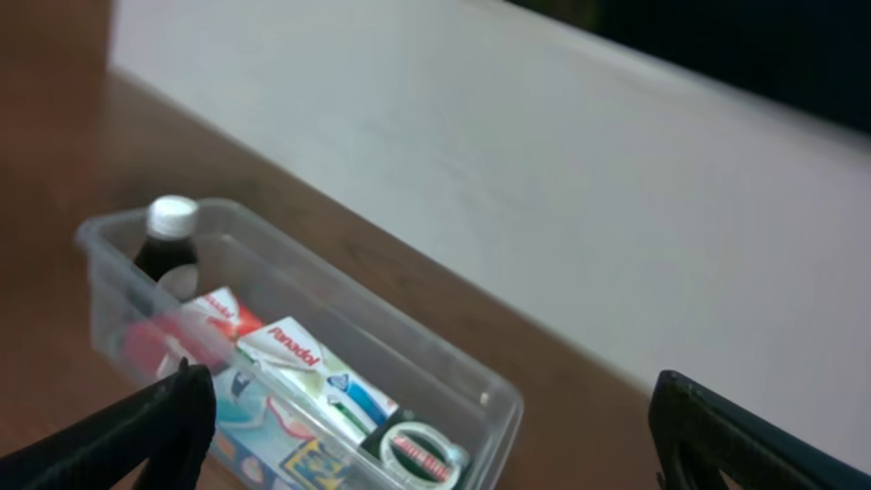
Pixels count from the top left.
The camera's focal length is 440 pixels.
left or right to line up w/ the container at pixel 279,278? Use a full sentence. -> Horizontally, the container at pixel 279,278 is offset from the gripper to the left.
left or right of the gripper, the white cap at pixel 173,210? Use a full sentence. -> Aligning the TCP with the white cap at pixel 173,210 requires a shift to the left.
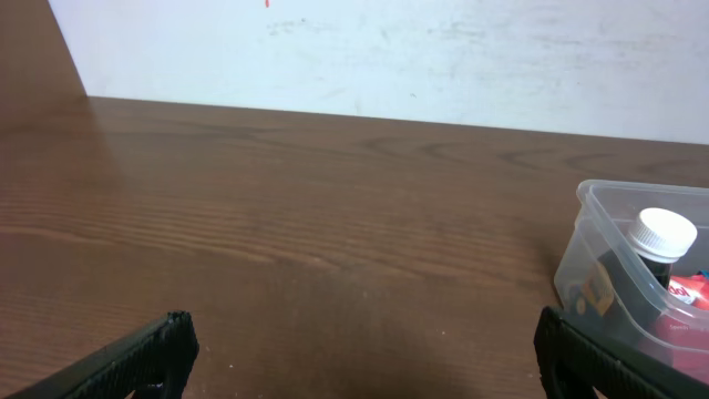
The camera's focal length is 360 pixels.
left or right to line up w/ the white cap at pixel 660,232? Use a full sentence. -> Horizontally, the white cap at pixel 660,232 is offset from the gripper to the right.
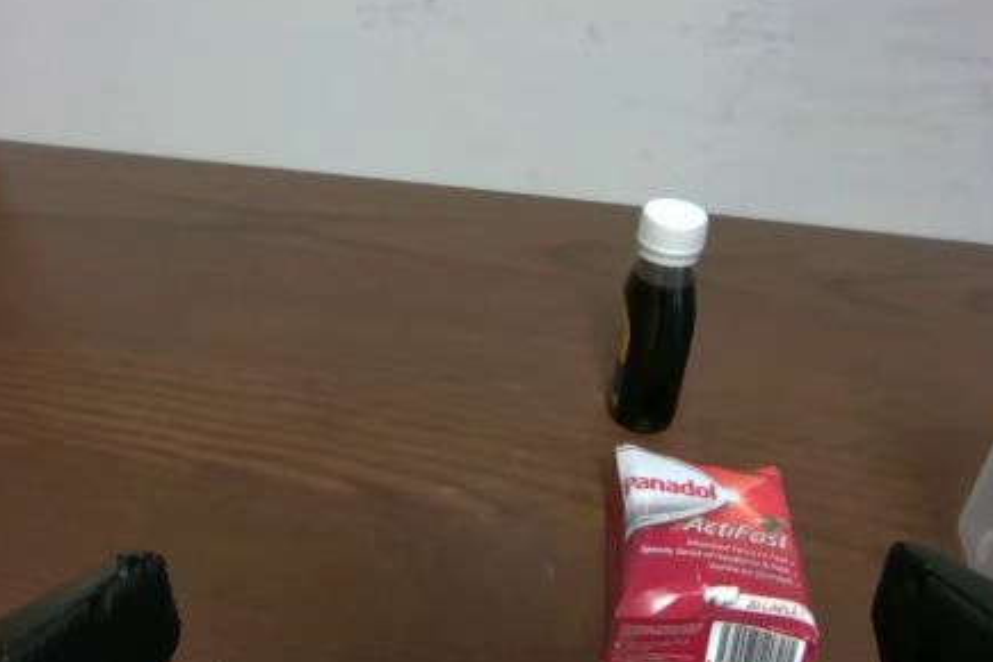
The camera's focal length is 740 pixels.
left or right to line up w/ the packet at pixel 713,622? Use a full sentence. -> Horizontally, the packet at pixel 713,622 is offset from the gripper to the right.
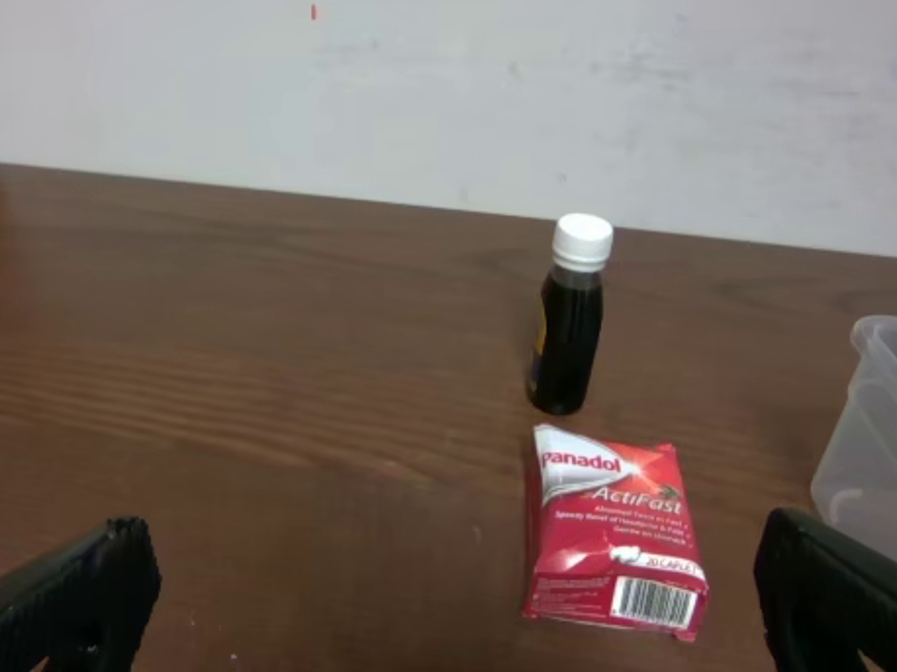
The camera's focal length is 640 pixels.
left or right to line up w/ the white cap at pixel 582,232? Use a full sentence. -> Horizontally, the white cap at pixel 582,232 is offset from the gripper to the right.
